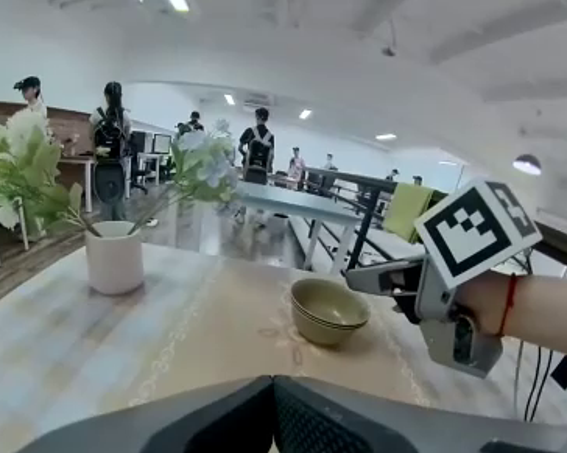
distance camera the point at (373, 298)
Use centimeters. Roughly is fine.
Depth: 46 cm.
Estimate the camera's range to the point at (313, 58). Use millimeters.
The point at (313, 58) sits about 3485 mm away.
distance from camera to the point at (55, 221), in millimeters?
Roughly 236 mm from the viewpoint.
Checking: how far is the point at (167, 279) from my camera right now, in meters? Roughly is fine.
0.36 m, roughly.
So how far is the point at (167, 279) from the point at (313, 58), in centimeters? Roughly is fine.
Straight line: 426 cm.
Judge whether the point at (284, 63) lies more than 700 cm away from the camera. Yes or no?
no
